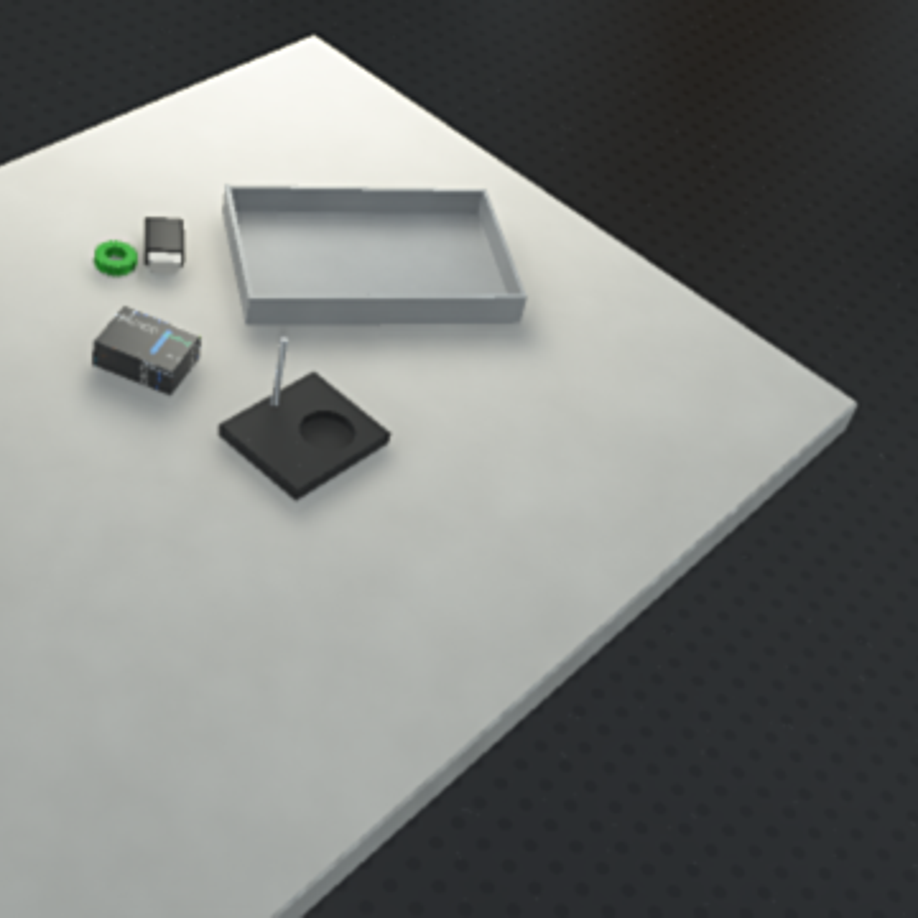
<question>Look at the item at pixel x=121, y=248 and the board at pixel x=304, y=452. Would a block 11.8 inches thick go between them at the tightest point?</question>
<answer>No.</answer>
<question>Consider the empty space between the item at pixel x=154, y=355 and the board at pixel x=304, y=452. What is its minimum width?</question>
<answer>Around 1.7 inches.</answer>
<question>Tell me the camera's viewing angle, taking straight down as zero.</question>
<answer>Around 45 degrees.</answer>
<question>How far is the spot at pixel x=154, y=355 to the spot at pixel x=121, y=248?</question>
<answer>Around 4.8 inches.</answer>
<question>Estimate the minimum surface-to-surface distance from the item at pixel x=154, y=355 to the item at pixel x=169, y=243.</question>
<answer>Around 2.3 inches.</answer>
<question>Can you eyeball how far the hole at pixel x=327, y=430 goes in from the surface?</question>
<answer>Around 0.3 inches.</answer>
